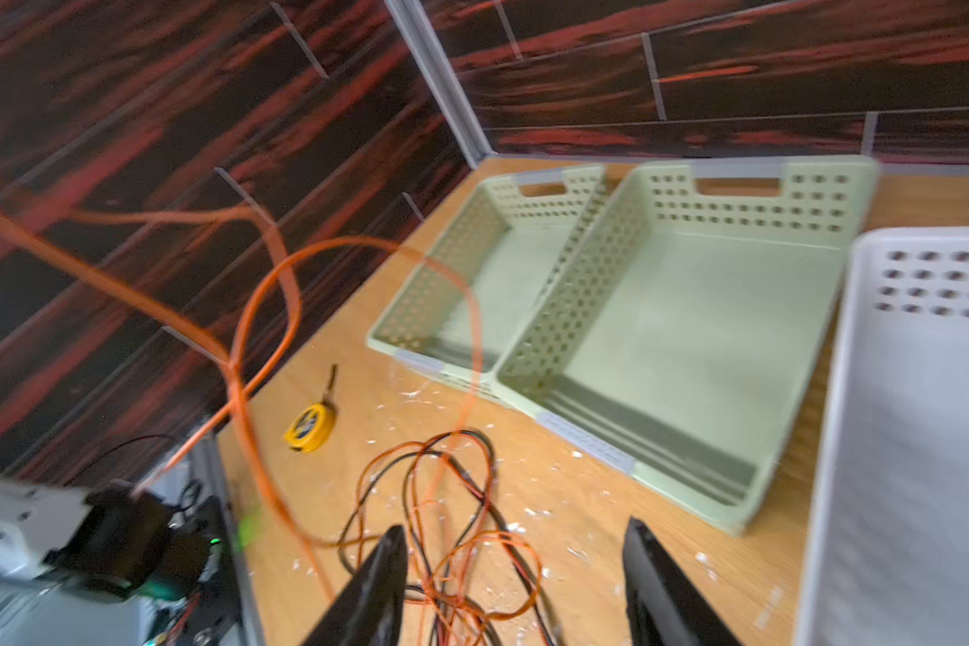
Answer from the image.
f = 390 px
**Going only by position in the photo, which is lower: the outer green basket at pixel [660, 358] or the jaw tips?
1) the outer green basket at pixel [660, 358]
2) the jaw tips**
2

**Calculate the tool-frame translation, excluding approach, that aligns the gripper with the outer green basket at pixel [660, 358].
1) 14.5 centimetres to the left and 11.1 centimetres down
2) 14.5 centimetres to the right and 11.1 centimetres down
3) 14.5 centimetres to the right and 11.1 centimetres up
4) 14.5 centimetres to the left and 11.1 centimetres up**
2

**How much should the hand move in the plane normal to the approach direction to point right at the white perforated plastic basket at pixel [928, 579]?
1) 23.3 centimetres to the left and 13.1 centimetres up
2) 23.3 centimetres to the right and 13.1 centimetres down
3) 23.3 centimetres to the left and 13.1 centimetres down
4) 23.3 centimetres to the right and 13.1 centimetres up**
2

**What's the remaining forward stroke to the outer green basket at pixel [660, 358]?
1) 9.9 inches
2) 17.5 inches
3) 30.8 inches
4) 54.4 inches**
1

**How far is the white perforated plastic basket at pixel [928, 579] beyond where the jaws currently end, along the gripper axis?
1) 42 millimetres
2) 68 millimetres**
2

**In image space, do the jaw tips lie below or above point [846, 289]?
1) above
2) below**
2

